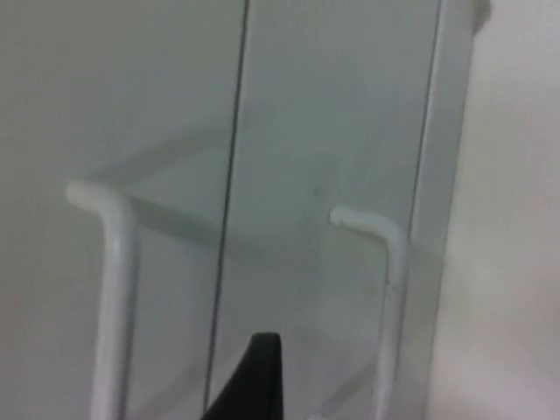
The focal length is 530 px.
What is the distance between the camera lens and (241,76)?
5.49 inches

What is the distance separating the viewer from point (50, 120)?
0.363ft

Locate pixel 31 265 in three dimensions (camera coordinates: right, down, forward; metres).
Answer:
(-0.052, 0.009, 0.111)

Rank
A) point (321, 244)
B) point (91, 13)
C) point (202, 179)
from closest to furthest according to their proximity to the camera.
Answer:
point (91, 13) < point (202, 179) < point (321, 244)

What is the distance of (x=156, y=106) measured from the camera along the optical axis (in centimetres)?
12.5

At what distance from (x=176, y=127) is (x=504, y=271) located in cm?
12.3

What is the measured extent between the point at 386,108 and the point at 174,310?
9.4 centimetres

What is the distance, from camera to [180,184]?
0.132m

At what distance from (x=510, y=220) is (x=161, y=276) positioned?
121 mm

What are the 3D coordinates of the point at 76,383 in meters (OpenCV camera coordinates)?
(-0.046, 0.036, 0.120)

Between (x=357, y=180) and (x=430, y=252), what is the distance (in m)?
0.048

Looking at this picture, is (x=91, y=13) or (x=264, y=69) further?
(x=264, y=69)

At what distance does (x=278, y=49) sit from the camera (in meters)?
0.146

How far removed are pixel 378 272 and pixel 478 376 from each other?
5.2 cm

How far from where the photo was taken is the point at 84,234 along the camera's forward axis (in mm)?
118

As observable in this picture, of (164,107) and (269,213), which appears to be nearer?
(164,107)

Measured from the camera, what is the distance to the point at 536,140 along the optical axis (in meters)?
0.180

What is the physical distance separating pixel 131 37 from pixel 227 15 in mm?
27

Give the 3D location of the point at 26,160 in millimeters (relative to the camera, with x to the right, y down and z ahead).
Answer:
(-51, -12, 108)

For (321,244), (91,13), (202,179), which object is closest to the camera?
(91,13)

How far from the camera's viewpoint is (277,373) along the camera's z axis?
97 millimetres

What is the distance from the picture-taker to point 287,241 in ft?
0.518
